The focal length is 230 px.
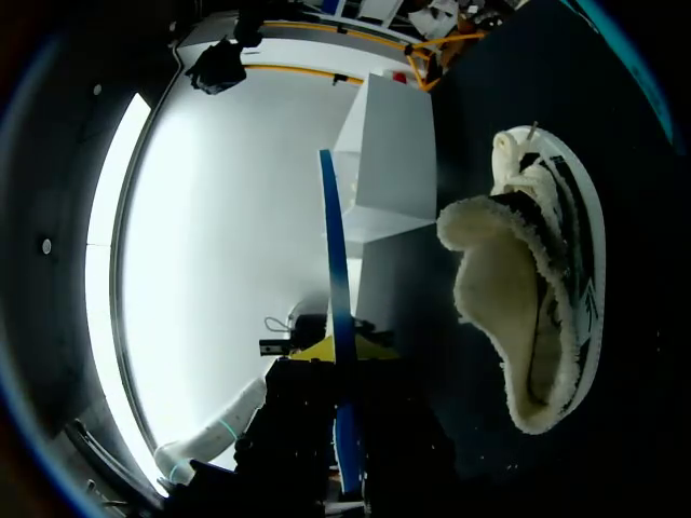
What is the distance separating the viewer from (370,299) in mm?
609

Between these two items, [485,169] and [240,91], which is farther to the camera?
[240,91]

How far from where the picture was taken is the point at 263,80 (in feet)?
4.764

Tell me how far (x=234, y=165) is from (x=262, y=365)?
1.437 metres

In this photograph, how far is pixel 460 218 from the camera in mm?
112

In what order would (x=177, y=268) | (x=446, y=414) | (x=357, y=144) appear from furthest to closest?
(x=177, y=268) → (x=357, y=144) → (x=446, y=414)

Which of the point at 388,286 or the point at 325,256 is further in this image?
the point at 325,256

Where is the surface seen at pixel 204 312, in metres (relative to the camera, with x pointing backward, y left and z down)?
(-1.334, 0.991, 0.395)

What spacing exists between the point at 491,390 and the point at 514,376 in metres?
0.092

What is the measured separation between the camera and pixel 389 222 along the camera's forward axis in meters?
0.402

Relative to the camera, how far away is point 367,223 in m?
0.436

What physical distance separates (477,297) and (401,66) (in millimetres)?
2262

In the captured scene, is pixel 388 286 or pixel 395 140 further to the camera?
pixel 388 286

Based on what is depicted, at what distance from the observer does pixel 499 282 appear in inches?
5.56

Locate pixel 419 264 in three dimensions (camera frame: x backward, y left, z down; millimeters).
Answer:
(-388, -127, 16)

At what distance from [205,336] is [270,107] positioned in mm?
1803

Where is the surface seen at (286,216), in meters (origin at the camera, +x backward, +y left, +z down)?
(-1.481, 0.404, -0.264)

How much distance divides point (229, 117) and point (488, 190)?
1.903m

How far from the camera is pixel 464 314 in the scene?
0.474ft

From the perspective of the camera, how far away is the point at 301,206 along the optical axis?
1.505 m

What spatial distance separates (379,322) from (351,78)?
1.334m

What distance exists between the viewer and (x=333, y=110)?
5.162ft

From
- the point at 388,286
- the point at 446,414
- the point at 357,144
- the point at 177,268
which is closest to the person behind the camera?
the point at 446,414
